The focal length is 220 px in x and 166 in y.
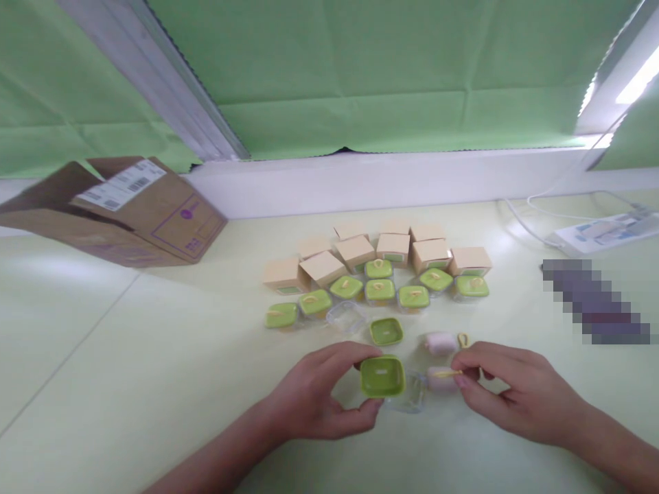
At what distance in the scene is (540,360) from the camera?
15.3 centimetres

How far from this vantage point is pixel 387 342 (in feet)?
0.99

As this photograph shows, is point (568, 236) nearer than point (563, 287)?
No

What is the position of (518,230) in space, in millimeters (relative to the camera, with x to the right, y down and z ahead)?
(400, -48, 401)

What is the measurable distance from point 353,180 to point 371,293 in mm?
294

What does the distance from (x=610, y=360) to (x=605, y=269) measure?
16.7 centimetres

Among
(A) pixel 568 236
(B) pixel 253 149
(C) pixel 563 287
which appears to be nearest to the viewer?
(C) pixel 563 287

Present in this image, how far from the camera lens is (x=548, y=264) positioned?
1.024 ft

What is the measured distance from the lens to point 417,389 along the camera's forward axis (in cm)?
24.4

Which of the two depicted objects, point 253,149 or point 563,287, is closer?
point 563,287

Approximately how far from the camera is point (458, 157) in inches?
15.99

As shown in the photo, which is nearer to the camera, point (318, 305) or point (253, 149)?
point (318, 305)

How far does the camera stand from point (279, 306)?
1.126ft

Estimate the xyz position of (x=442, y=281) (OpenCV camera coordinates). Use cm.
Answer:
(16.9, 6.8, 30.5)

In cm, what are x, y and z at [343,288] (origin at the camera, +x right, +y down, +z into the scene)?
(2.3, 8.3, 33.7)

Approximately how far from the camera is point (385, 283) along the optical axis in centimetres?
32.6

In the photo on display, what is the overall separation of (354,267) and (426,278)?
0.407 feet

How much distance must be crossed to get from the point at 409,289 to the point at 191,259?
0.44 metres

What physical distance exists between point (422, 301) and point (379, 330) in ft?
0.28

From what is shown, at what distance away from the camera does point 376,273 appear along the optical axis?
0.35m

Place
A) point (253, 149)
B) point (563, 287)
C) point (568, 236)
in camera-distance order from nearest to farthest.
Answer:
point (563, 287) → point (568, 236) → point (253, 149)

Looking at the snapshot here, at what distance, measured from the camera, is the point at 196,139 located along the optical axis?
507 mm

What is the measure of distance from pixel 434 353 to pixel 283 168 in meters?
0.49
